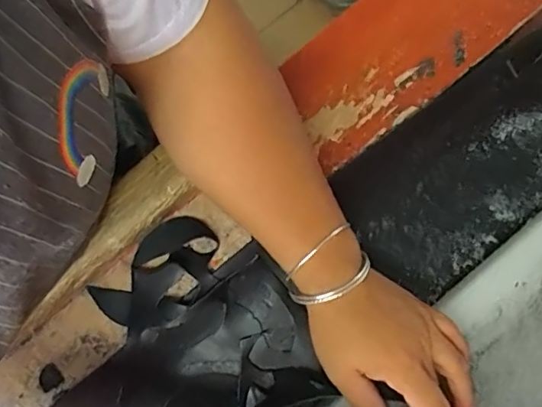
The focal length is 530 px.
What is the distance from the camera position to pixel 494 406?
40.0cm

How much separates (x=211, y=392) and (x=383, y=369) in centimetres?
15.2

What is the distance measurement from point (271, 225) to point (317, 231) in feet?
0.107

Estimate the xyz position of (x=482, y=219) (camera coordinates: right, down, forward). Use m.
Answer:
(0.185, 0.014, 0.459)

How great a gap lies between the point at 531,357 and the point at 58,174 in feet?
1.192

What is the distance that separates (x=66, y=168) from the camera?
252 millimetres

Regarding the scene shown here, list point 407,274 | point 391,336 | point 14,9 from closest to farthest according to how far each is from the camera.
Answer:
point 14,9 < point 391,336 < point 407,274

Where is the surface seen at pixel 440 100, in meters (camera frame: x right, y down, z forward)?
(0.149, -0.090, 0.462)

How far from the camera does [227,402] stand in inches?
17.02

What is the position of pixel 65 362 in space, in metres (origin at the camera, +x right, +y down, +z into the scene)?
(-0.166, 0.128, 0.425)

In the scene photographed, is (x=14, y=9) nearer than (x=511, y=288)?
Yes

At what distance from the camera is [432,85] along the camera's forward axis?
460 millimetres

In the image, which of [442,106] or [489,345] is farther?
[442,106]

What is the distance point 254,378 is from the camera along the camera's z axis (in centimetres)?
43.6

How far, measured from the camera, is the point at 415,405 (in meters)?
0.358

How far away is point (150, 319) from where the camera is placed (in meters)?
0.420

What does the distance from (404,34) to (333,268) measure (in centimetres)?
22.2

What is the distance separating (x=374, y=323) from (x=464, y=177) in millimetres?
171

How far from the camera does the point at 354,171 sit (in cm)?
45.1

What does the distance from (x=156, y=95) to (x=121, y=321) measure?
0.191m

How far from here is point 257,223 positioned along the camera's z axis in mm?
370

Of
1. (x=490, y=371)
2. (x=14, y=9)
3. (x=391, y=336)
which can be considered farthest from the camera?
(x=490, y=371)
